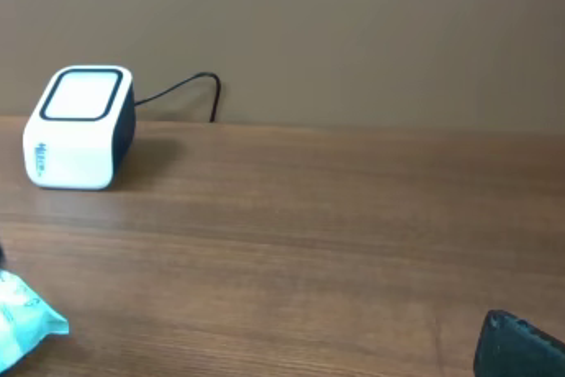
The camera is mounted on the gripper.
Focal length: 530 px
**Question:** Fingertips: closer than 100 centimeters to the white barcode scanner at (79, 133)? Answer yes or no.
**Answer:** yes

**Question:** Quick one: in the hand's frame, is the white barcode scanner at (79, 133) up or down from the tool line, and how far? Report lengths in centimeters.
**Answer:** The gripper should go 12.8 centimeters down.

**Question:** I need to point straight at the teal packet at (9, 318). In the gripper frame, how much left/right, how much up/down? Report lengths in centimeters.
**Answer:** You'd move 12.3 centimeters to the left and 15.0 centimeters down.

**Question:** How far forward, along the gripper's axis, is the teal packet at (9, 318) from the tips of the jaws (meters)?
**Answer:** Approximately 0.162 meters.

